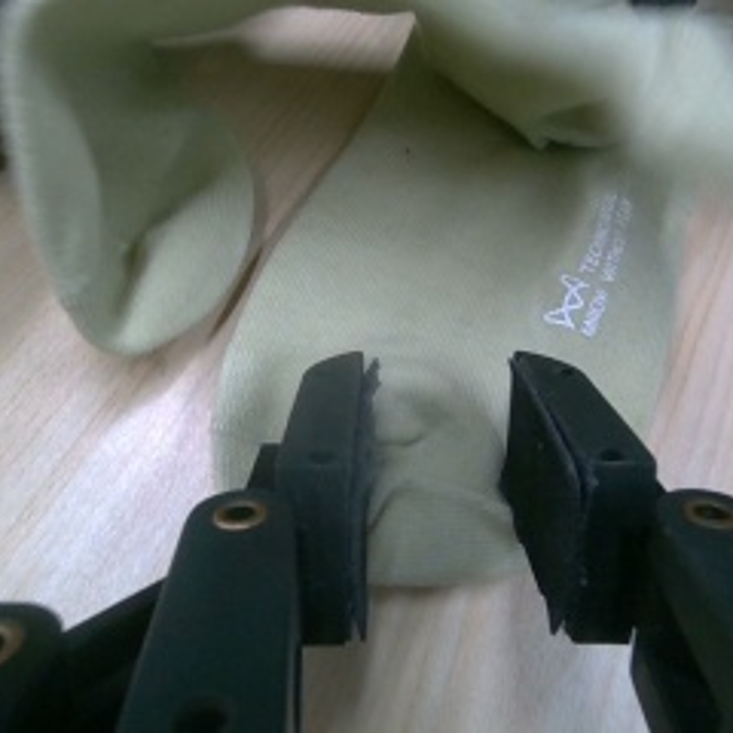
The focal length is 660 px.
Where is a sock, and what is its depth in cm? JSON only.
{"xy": [477, 248], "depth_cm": 12.1}
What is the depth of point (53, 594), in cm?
9.4
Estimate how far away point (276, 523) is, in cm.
6.5
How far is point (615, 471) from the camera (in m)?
0.069
